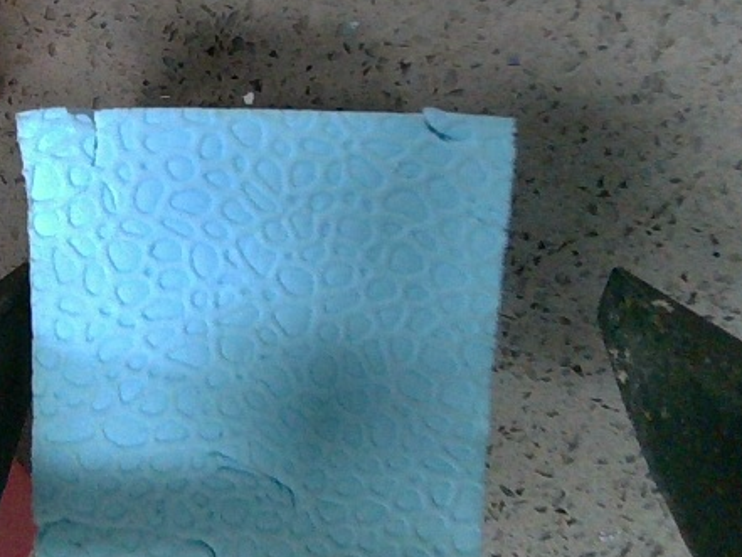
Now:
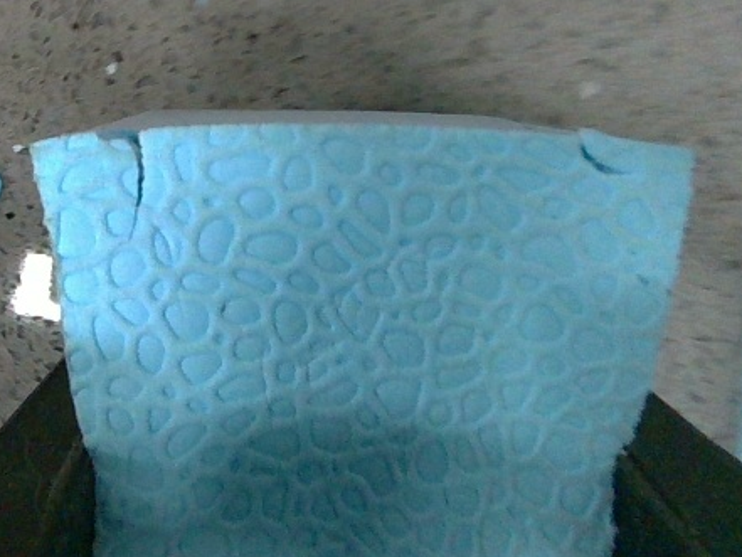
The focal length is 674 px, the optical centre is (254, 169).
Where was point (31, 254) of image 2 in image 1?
hidden
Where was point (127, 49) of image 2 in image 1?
[266, 78]
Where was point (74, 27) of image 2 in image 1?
[210, 53]
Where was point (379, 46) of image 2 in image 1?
[545, 80]
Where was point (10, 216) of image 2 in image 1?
hidden
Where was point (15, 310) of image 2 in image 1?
hidden
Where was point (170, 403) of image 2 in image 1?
moved
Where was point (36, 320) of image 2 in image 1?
hidden
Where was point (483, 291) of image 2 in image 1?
moved
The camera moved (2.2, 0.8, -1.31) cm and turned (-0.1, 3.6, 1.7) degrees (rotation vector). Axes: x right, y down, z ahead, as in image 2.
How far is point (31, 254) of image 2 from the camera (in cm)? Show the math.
In image 1: hidden, so can't triangulate
Estimated depth: about 15.1 cm
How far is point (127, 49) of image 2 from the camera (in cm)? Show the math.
In image 1: (266, 78)
Lens distortion: small
With the camera's turn undone = (266, 78) rotated by (0.1, -3.6, -1.7) degrees = (221, 77)
Parallax in x = 221 - 127 = 94 px
Pixels from centre = 221 - 254 = -33 px
Depth = (focal length * move right - pixels from centre * move ahead) / parallax = (674 * 2.2 - (-33) * (-1.31)) / 94 = (1482.8 - 43.23) / 94 = 1439.57 / 94 = 15.3 cm
